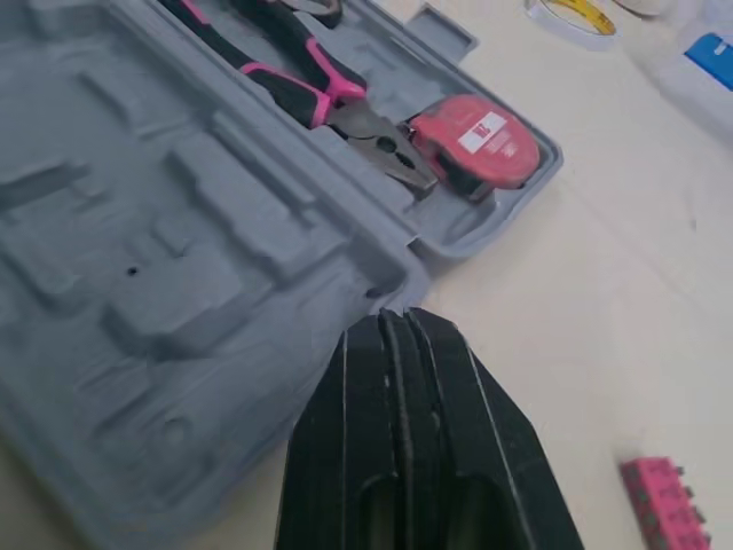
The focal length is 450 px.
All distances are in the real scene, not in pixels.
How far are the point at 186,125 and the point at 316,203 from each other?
6.3 centimetres

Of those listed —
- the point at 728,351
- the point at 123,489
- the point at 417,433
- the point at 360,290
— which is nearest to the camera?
the point at 417,433

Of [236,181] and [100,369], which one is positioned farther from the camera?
[236,181]

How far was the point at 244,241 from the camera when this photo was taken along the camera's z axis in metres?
0.150

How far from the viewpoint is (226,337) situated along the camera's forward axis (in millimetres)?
135

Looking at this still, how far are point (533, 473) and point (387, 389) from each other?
0.023m

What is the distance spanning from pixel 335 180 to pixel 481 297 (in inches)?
3.12

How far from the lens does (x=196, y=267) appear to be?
143mm

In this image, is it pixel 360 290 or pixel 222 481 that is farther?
pixel 360 290

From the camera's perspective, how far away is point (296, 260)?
0.155m

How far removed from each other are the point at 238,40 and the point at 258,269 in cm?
13.6

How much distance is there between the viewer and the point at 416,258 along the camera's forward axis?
164 millimetres

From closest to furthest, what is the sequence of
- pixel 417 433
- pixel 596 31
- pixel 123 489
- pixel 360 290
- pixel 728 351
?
pixel 417 433
pixel 123 489
pixel 360 290
pixel 728 351
pixel 596 31

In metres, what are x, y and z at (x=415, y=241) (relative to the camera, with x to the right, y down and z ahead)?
(0.018, -0.012, 0.167)

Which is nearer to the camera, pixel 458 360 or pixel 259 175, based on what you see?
pixel 458 360

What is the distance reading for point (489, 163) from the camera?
0.201m

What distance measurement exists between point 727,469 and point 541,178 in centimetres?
14.7

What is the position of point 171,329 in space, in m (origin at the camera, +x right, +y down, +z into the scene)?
(-0.057, 0.016, 0.128)

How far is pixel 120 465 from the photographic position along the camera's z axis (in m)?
0.109

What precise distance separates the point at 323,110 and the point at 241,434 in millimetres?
135

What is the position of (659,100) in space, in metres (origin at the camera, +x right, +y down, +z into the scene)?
(0.258, -0.153, 0.386)

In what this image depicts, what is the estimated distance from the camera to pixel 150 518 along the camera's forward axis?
4.02 inches

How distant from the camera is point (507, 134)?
0.217 meters
